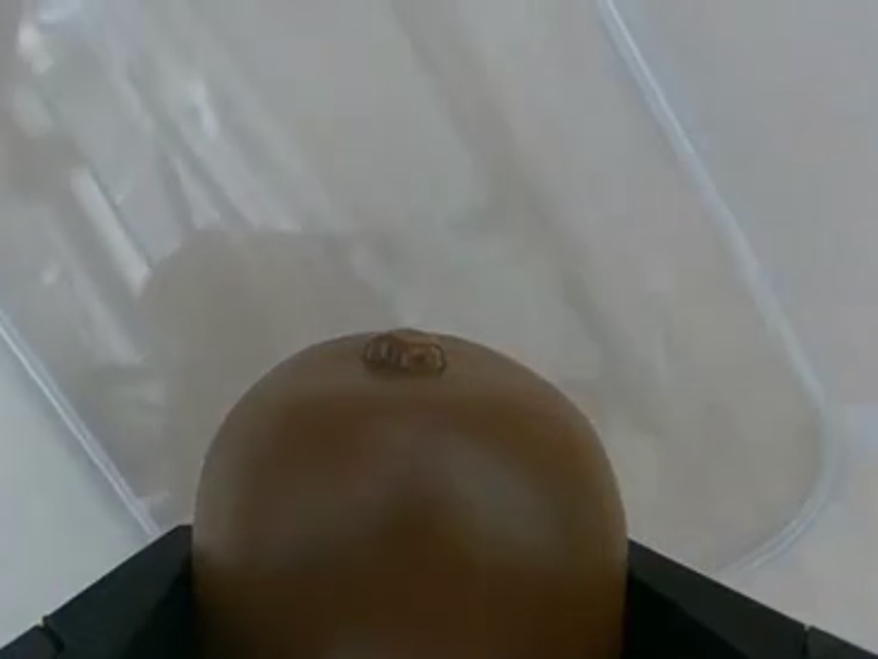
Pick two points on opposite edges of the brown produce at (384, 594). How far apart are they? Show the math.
Actual size ≈ 4.9 cm
Endpoints: (194, 594), (626, 594)
Size in pixels = 626 − 194 = 432 px
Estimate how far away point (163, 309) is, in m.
0.138
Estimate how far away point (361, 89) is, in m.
0.132
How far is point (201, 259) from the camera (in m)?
0.136
